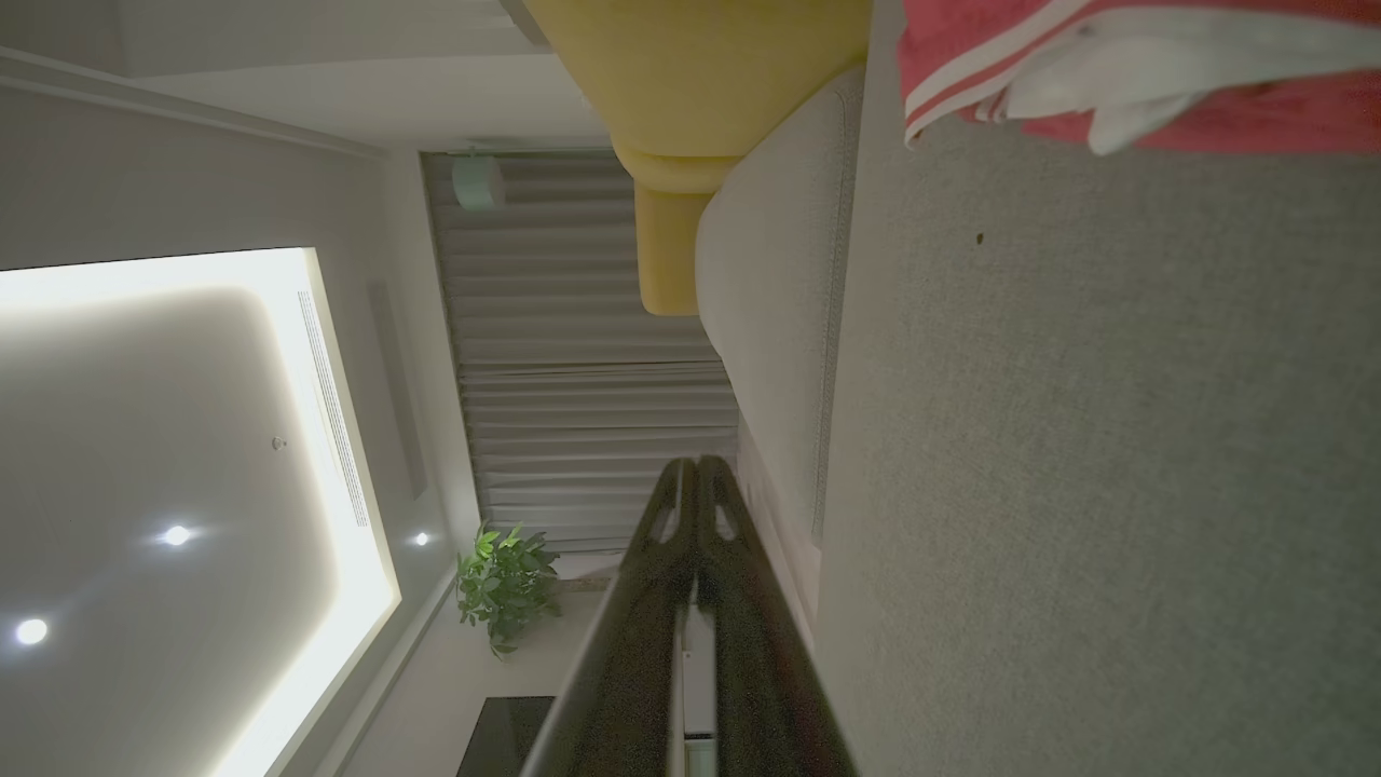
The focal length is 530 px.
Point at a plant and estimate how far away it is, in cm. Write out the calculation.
Location: (507, 584)
Edge pixels: (503, 532), (511, 652)
Span in pixels = sqrt((511 - 503)^2 + (652 - 532)^2) = 120 px
Physical span: about 77.3 cm
Distance from the camera = focal length * physical span / span in pixels = 530 * 77.3 / 120 = 341.4 cm
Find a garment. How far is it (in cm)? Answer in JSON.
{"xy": [1133, 76], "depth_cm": 10.0}
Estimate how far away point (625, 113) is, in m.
0.902
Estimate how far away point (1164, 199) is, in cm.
12.5
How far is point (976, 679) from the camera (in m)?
0.204
